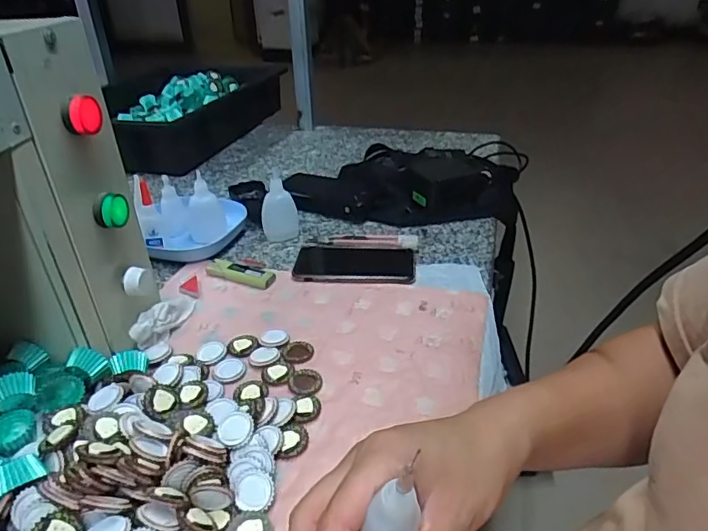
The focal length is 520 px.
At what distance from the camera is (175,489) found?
340 mm

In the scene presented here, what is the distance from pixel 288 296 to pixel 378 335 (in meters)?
0.121

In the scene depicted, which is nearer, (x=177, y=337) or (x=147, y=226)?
(x=177, y=337)

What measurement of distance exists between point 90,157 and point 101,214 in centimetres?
4.6

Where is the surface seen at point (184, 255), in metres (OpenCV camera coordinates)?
(-0.201, -0.011, 0.615)

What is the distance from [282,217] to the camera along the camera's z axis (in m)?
0.666

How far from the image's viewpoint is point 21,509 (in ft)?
1.049

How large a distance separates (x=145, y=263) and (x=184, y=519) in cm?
23.4

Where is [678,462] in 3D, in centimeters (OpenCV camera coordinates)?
(15.6, 9.5, 24.8)

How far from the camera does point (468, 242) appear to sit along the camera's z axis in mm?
665

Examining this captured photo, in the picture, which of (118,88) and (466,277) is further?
(118,88)

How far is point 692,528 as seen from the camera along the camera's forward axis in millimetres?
228

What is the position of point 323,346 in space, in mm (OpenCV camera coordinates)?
(-29, 76, 490)

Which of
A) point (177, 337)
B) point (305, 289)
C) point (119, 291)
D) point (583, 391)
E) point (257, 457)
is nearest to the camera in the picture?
point (583, 391)

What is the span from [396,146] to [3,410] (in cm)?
81.5

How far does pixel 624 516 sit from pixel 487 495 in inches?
4.09

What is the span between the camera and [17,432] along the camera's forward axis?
1.269 feet

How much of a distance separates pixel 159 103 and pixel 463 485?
42.34 inches

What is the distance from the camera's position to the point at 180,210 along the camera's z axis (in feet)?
2.237

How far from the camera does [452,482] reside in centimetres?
24.5

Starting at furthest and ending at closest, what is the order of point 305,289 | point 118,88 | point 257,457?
1. point 118,88
2. point 305,289
3. point 257,457

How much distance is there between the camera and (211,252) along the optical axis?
24.93 inches

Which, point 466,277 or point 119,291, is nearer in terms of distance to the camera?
point 119,291
